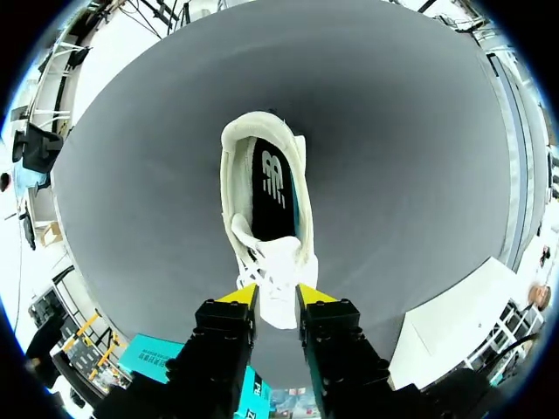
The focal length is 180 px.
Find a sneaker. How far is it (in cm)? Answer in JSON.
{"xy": [265, 194], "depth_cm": 20.1}
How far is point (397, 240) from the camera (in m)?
0.25
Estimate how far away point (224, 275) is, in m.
0.28
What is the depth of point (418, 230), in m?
0.24
